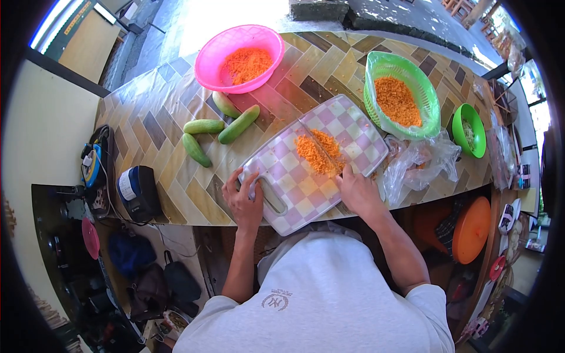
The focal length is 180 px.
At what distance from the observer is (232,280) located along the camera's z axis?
38.2cm

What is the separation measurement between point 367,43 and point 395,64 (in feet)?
0.612

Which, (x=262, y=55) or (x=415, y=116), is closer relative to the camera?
(x=415, y=116)

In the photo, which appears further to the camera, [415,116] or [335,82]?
[335,82]

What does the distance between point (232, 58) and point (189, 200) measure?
1.484 ft

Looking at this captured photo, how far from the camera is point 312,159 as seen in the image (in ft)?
1.401

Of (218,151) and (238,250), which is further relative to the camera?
(218,151)

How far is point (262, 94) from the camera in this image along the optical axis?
0.468 metres

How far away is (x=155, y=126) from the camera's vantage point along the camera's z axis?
0.489m

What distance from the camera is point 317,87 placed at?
1.503 ft

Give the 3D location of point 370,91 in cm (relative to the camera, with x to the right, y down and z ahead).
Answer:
(19.1, -16.9, 32.1)

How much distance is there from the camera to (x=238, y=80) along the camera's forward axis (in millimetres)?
465

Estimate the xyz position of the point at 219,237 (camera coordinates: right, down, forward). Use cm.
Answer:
(-30.1, 32.6, 82.0)

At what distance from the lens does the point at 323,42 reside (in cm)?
47.0

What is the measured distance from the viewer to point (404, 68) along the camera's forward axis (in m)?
0.349

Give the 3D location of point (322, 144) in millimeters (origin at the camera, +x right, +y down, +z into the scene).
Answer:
(101, -65, 428)

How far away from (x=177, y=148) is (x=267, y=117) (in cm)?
28.5

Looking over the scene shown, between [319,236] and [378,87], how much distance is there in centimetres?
43.8

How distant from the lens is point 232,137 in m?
0.443

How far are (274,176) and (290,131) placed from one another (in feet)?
0.387

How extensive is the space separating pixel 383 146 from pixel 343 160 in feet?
0.393
